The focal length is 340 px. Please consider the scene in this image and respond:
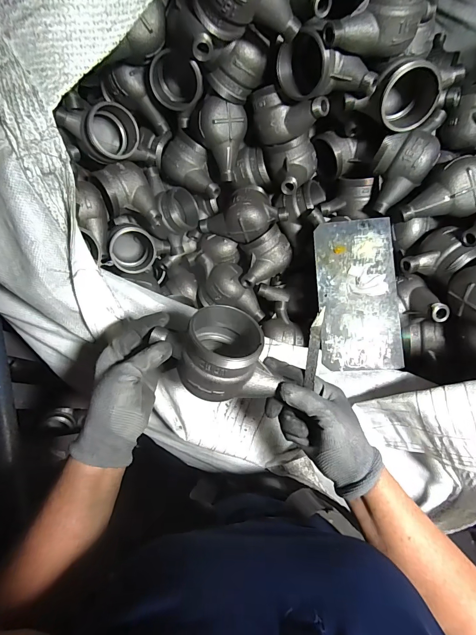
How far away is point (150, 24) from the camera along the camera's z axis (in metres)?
0.45

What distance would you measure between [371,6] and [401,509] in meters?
0.56

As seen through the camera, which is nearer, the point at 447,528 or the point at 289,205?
the point at 447,528

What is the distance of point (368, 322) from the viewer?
0.53m

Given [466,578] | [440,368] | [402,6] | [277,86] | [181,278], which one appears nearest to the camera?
[466,578]

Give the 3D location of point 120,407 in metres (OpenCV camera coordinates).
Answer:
(-0.111, 0.085, 0.319)

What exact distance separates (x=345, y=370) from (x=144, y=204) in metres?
0.43

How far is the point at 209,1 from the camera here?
0.39 metres

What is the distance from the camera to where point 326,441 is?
334mm

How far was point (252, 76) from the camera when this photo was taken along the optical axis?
49.8 centimetres

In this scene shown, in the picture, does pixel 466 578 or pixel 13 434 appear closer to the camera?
pixel 466 578

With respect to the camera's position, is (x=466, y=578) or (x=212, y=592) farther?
(x=466, y=578)

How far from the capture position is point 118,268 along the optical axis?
23.45 inches

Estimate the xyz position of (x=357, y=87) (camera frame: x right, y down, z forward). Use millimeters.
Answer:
(159, -305, 446)

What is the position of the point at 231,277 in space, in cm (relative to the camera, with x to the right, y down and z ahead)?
(-1.2, -7.1, 60.2)

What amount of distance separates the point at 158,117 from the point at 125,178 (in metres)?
0.12

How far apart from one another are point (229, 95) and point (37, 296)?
0.42 m

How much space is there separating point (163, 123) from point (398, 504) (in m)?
0.65

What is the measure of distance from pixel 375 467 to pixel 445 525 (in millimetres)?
202

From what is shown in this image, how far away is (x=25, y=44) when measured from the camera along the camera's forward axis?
1.028ft

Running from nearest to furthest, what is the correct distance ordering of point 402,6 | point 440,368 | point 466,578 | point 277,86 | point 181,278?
1. point 466,578
2. point 402,6
3. point 277,86
4. point 440,368
5. point 181,278

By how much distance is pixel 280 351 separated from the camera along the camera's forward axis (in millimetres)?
497

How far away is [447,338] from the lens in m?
0.54
